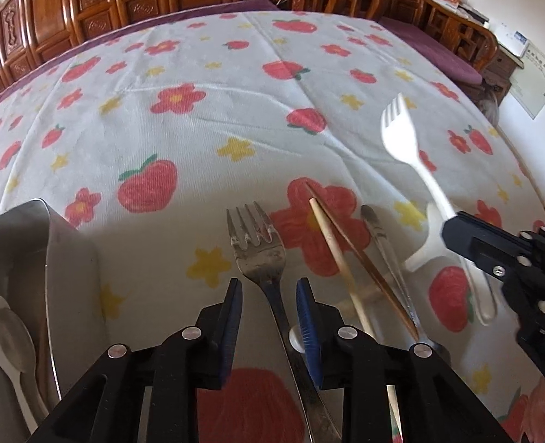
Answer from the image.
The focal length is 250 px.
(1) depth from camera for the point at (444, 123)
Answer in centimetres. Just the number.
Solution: 23.6
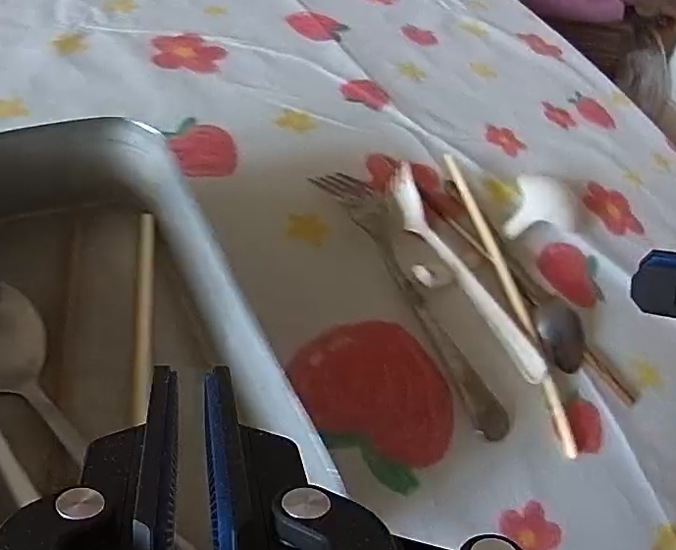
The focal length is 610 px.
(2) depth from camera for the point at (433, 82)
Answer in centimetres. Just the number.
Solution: 46.0
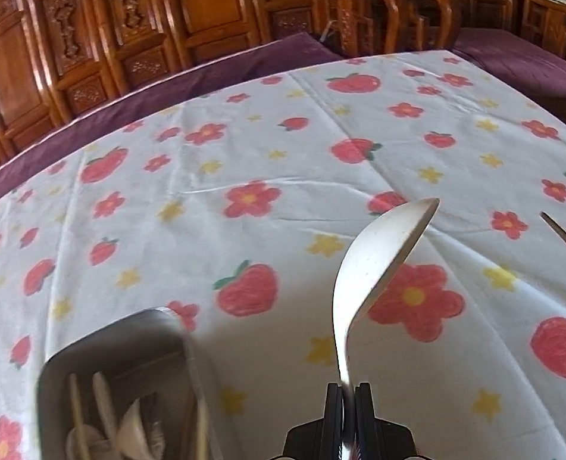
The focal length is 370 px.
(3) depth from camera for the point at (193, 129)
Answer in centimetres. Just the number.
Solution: 49.4
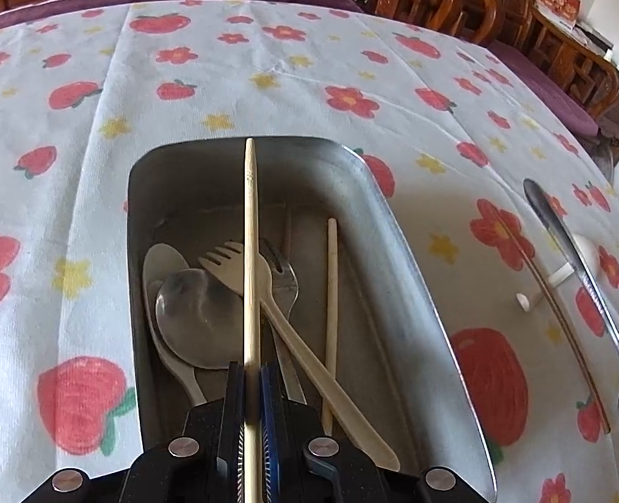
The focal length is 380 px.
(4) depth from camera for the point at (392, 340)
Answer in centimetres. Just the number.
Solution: 18.8
